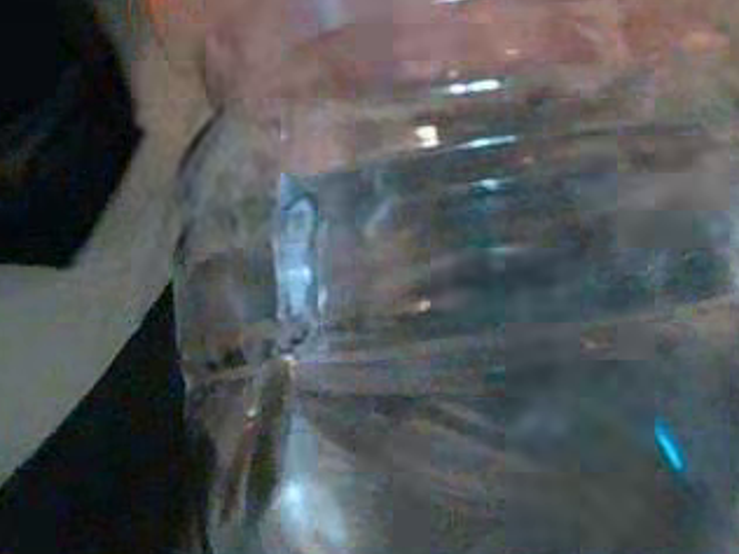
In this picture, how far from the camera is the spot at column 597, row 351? Approximately 6.6 cm.
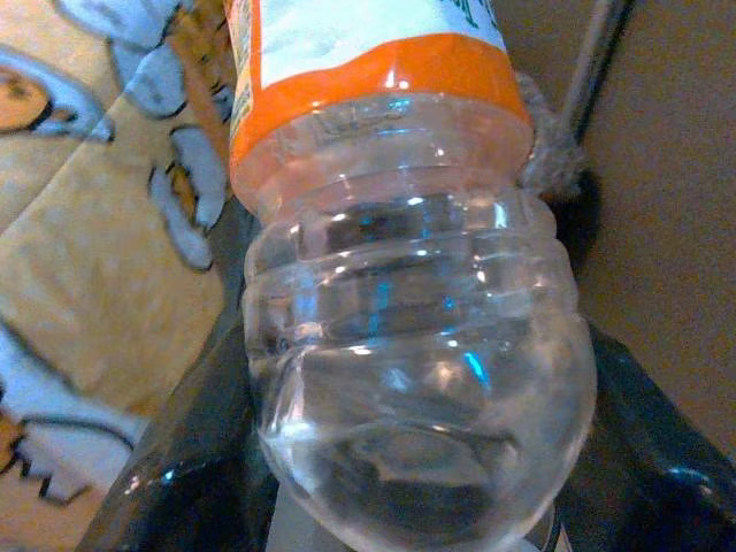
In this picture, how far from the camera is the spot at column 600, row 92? Approximately 76.4 cm.
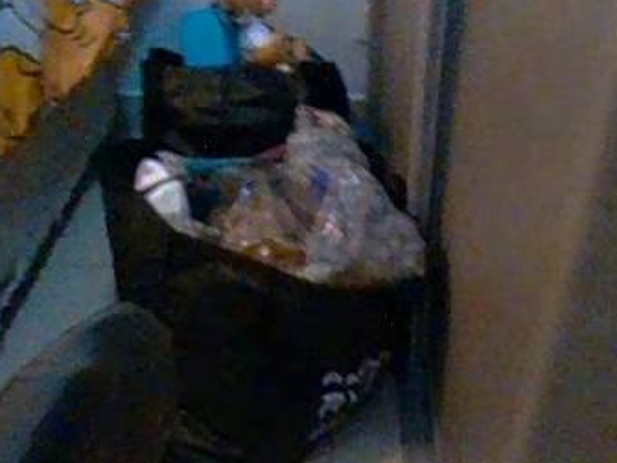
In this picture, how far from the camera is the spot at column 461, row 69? Approximately 82.2 cm.
